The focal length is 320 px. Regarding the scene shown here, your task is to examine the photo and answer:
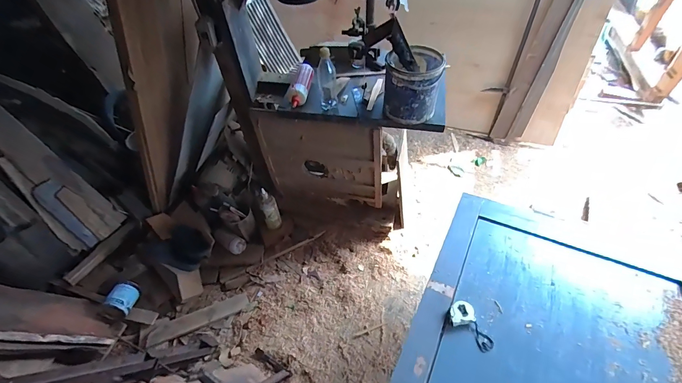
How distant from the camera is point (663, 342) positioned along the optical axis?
0.93 m

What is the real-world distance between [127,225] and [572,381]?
7.113 feet

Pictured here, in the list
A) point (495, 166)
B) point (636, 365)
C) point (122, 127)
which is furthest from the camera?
point (495, 166)

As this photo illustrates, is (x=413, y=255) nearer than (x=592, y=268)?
No

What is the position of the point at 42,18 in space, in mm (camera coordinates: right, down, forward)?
(-1667, -968, 1816)

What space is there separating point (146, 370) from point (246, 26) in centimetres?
132.6

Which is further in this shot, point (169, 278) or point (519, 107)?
point (519, 107)

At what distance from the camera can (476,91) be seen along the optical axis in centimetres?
230.8

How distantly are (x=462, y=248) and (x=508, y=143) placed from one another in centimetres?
158.1

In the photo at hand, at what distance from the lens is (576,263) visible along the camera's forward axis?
3.684ft

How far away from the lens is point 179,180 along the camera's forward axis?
1810mm

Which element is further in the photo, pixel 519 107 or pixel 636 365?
pixel 519 107

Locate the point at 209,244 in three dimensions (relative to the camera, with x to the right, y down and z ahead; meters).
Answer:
(-0.674, 0.273, 1.660)

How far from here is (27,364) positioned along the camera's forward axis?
1.21 m

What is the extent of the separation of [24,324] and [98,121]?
104.7cm

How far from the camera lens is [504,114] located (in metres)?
2.33

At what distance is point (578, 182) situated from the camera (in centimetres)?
219.9

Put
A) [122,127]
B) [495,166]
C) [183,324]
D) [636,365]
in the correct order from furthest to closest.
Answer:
[495,166]
[122,127]
[183,324]
[636,365]

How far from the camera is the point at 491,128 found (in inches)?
94.40

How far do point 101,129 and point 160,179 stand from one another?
461 mm

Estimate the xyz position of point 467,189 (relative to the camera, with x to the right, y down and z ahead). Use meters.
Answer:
(0.814, -0.012, 2.082)

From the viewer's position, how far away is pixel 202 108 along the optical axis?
1604 millimetres

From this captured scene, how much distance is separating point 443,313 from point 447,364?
14.0 cm
